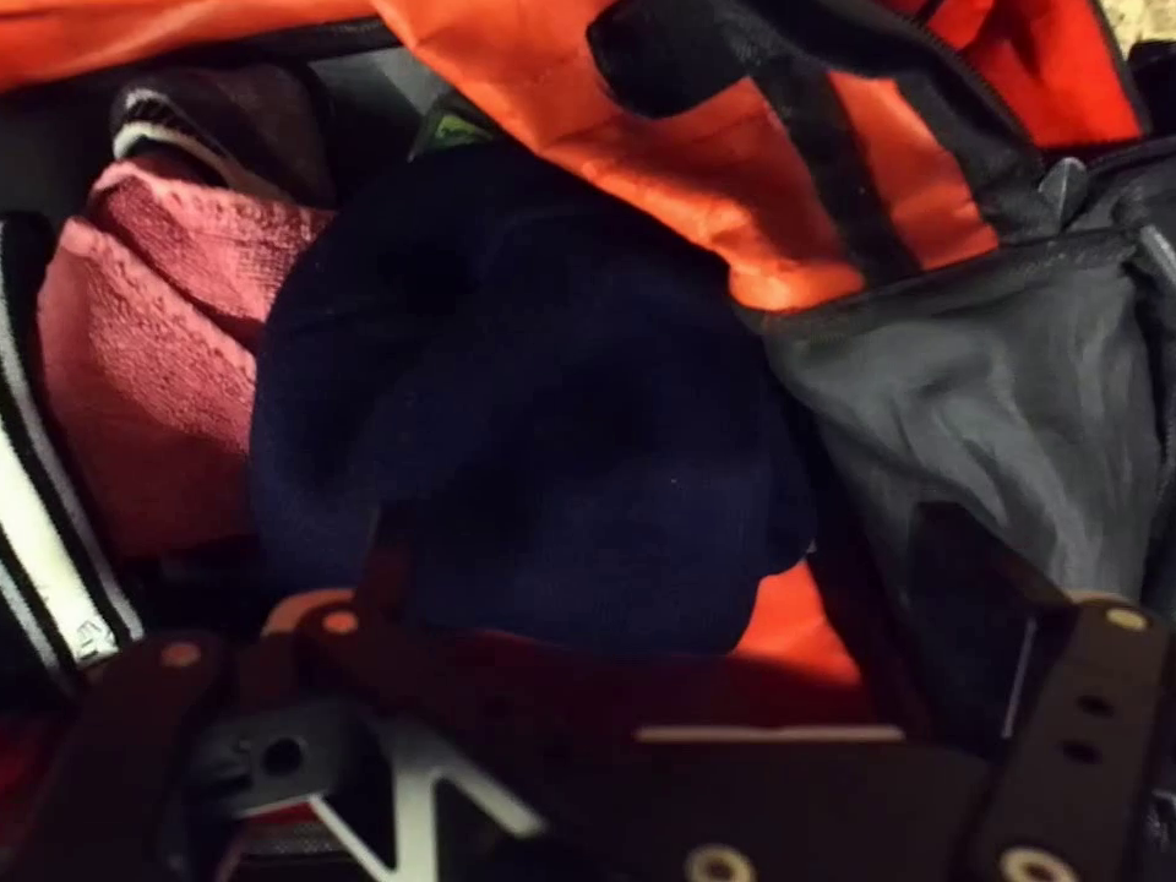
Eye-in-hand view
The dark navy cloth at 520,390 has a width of 16.4 centimeters.
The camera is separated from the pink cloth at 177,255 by 27.1 centimeters.
